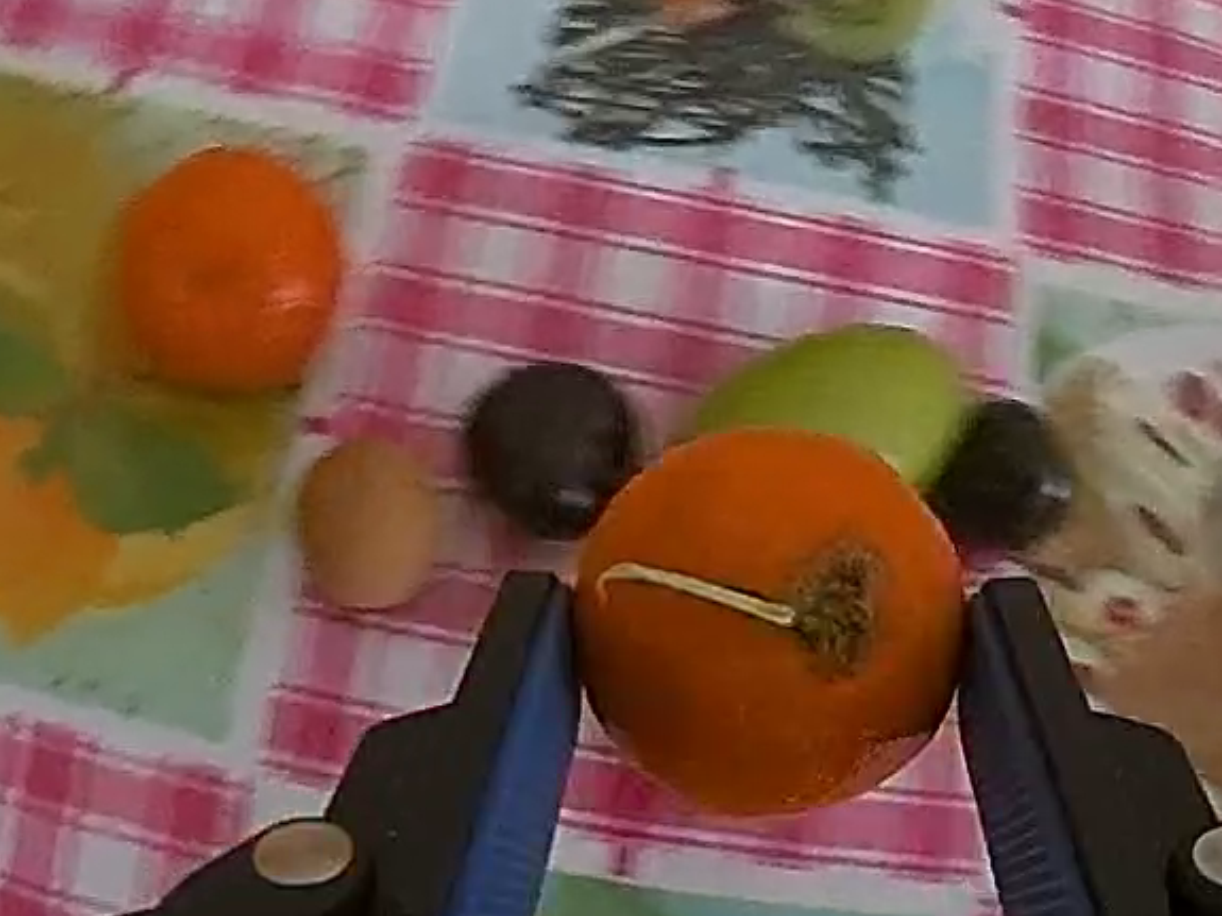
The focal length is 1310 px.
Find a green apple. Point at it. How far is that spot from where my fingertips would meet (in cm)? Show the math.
Where the fingertips would meet: at (752, 606), depth: about 13.1 cm
Green apple: at (866, 383), depth: about 21.3 cm
Ahead = object depth - fingertip depth = 21.3 - 13.1 = 8.2 cm
Right of the fingertips: about 1.8 cm
Down from the fingertips: about -1.5 cm
Straight-line distance = sqrt(ahead^2 + right^2 + down^2) = sqrt(8.2^2 + 1.8^2 + (-1.5)^2) = 8.5 cm
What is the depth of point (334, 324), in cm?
23.1
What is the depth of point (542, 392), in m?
0.210
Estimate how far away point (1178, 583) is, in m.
0.242
